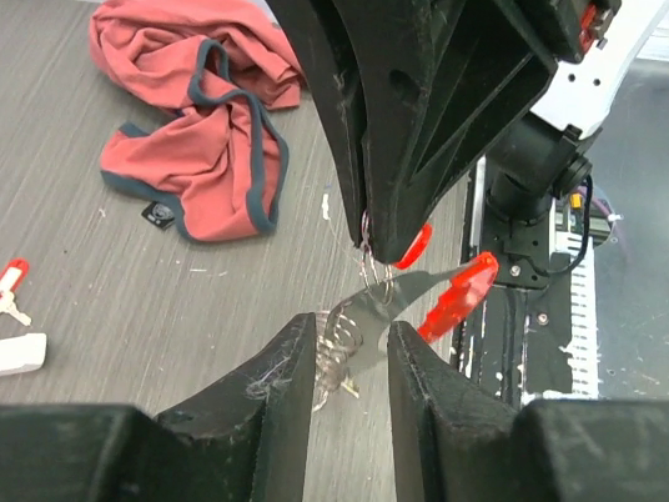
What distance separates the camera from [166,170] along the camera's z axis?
1.757ft

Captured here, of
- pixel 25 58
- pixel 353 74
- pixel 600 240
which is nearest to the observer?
pixel 353 74

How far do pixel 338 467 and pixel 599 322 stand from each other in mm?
284

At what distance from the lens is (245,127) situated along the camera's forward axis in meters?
0.557

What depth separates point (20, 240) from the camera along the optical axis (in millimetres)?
539

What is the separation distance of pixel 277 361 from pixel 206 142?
0.468 meters

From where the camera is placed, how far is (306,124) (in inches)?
23.37

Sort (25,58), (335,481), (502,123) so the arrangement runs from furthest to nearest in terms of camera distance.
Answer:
(25,58), (335,481), (502,123)

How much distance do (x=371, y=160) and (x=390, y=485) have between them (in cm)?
35.7

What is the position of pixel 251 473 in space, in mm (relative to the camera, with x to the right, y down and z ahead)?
(-10, 28, 61)

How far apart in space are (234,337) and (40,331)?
0.193 m

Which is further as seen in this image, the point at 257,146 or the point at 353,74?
the point at 257,146

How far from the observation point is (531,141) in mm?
398

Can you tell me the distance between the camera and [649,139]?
22.01 inches

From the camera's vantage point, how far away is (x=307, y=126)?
0.592 meters

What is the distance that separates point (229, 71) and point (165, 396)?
0.362 m

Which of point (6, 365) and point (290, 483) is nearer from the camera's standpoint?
point (290, 483)

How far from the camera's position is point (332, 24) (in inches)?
4.15

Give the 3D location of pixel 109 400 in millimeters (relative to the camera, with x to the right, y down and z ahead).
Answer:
(-208, 138, 454)

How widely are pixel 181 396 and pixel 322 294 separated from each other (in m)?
0.163

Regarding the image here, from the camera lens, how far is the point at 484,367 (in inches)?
17.62

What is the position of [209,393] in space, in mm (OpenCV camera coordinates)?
(-22, 26, 87)

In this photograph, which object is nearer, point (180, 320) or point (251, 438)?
point (251, 438)
